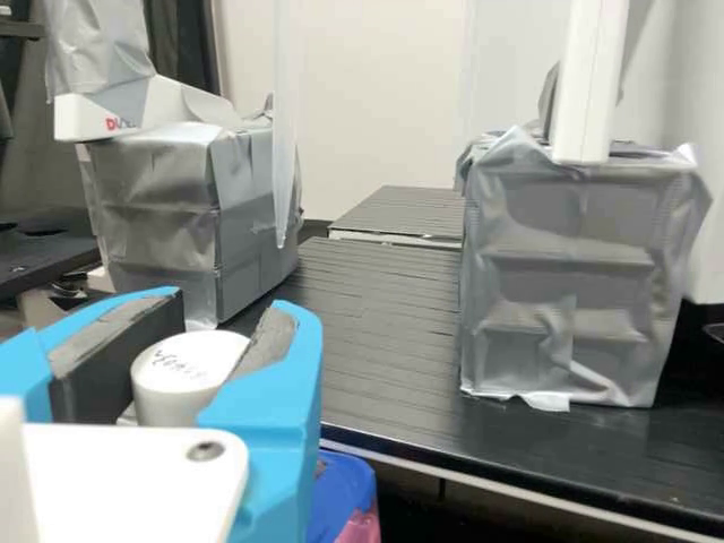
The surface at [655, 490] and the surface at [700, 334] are 3.6 inches apart.
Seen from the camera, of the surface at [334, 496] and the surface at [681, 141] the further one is the surface at [681, 141].
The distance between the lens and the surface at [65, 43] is 10.2 inches.
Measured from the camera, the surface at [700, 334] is 9.2 inches away.
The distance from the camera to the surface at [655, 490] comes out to 7.1 inches.
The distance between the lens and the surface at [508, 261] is 8.3 inches.
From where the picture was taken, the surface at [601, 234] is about 7.9 inches away.
